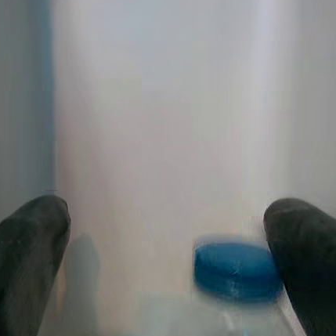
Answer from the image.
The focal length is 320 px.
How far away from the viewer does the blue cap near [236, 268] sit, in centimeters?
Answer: 9 centimeters
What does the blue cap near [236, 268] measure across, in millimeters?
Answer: 24 millimeters
